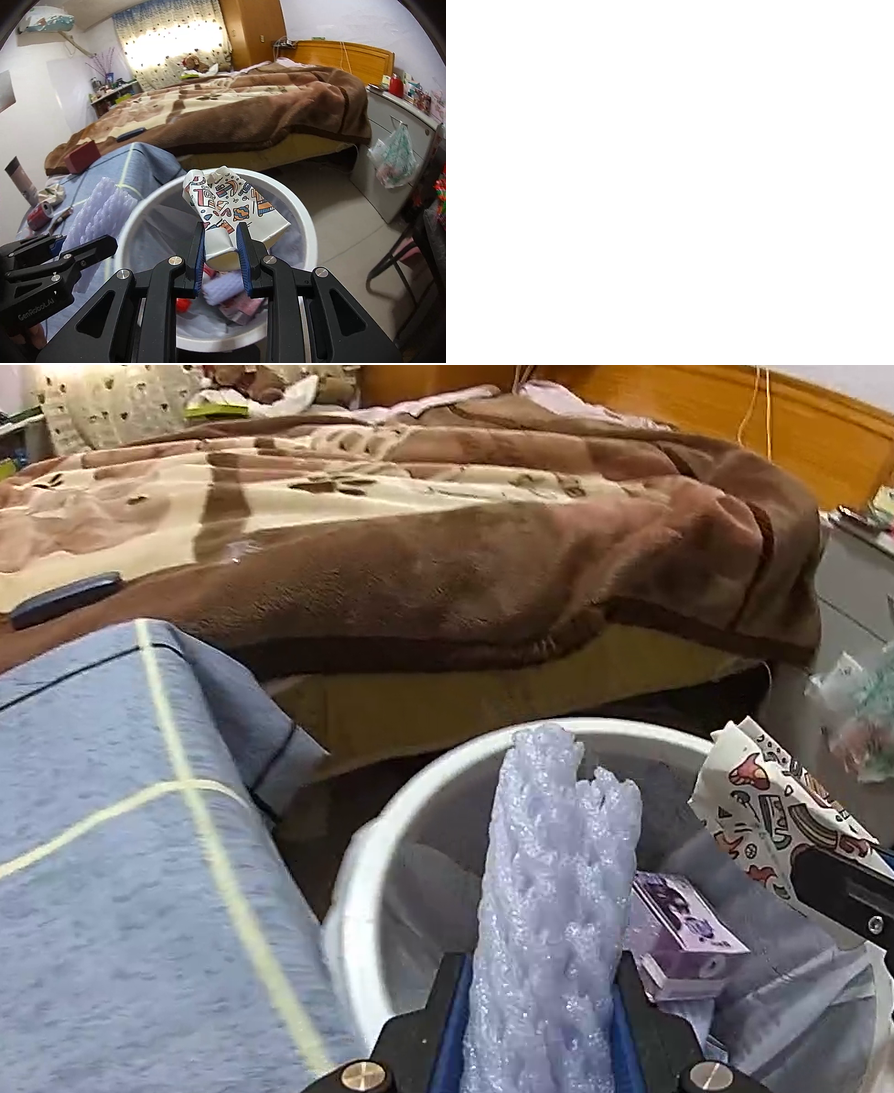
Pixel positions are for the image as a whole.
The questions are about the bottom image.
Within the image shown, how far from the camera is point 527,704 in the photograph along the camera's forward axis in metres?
0.703

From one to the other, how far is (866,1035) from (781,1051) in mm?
68

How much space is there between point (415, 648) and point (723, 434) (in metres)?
1.185

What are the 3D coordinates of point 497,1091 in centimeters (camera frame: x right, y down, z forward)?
(0.7, 5.9, 7.9)

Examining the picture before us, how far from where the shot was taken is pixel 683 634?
77.8 cm

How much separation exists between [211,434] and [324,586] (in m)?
1.195

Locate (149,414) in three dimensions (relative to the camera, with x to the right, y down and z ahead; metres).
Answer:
(-1.320, -1.393, 1.917)

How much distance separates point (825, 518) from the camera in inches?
30.83

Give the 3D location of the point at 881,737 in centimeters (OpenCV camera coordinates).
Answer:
(66.7, -1.6, 69.1)

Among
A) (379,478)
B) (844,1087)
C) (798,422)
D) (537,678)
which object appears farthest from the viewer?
(798,422)

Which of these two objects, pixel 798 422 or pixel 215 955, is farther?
pixel 798 422

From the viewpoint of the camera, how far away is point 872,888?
0.117 m

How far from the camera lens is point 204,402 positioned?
1.923 m

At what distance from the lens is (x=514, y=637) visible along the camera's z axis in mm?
640

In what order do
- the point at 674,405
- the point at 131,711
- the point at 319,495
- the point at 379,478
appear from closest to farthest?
the point at 131,711 < the point at 319,495 < the point at 379,478 < the point at 674,405

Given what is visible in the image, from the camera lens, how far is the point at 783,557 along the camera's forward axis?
0.757 meters

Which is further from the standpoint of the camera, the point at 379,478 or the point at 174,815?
the point at 379,478

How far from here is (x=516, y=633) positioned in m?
0.640

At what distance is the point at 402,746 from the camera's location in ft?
2.141

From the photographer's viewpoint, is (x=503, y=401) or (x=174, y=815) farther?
(x=503, y=401)

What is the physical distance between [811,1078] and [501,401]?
6.041 ft

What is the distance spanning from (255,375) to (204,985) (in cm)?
249.1

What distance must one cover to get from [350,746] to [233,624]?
7.58 inches
